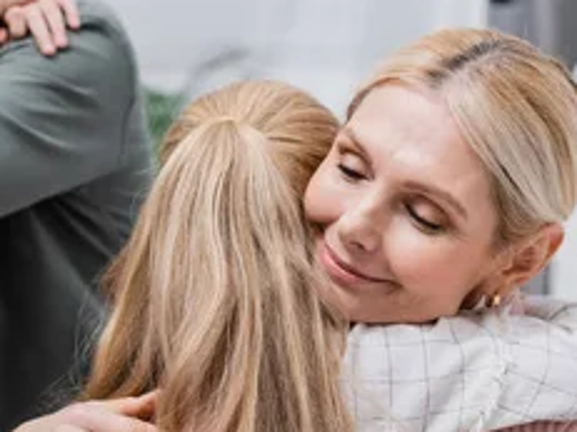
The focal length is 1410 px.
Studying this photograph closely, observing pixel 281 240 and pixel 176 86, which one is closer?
pixel 281 240

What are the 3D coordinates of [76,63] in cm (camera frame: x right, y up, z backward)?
(-22, 16, -143)

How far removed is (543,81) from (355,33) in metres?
3.53

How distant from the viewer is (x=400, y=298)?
1.08m

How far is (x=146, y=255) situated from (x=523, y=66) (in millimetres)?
314

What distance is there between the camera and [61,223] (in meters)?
1.56

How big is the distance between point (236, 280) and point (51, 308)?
0.57 metres

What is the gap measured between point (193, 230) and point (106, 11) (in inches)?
21.2

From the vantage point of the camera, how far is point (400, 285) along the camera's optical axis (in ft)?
3.51

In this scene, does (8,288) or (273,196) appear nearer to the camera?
(273,196)

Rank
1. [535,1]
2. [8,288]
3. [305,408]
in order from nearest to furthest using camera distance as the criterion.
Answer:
1. [305,408]
2. [8,288]
3. [535,1]

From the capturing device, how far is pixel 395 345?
1.04 meters

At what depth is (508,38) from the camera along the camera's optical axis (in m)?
1.09

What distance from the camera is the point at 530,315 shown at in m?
1.18

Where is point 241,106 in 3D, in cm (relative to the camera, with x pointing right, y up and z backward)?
(-4, 9, -111)

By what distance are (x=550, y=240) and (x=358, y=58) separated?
3.50 meters

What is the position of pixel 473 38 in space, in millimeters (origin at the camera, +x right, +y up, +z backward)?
(138, 134, -1082)

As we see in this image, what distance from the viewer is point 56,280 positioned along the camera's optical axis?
1.53m

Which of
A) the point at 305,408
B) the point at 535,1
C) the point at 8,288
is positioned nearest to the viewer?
the point at 305,408

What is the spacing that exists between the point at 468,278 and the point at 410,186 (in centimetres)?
9

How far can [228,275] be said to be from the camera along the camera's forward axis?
1.02 meters

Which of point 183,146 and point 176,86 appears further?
point 176,86

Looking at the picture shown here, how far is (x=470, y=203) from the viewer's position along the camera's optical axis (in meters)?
1.04
